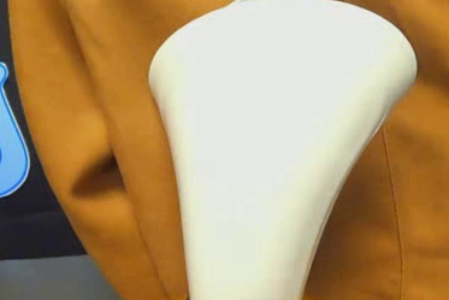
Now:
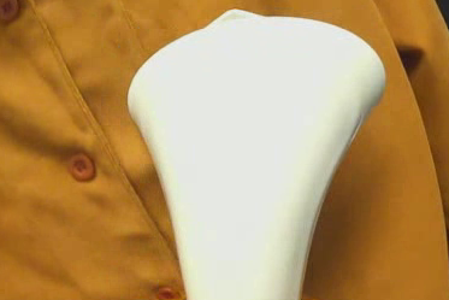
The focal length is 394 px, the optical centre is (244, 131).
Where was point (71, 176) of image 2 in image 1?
out of view
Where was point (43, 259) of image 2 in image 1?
[384, 196]
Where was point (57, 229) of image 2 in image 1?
[417, 162]
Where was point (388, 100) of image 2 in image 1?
out of view
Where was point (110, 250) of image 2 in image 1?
out of view
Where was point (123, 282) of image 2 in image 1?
out of view
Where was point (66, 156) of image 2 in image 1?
out of view
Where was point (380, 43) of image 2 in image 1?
out of view
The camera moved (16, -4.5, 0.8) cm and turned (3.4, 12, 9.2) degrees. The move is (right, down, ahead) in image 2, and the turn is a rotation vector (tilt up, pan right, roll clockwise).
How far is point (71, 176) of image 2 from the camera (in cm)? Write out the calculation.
In image 1: out of view, so can't triangulate
Depth by eye ~ 19.7 cm
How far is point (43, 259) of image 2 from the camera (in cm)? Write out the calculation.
In image 1: (384, 196)
Lens distortion: too large to triangulate
Depth by eye ~ 20.3 cm
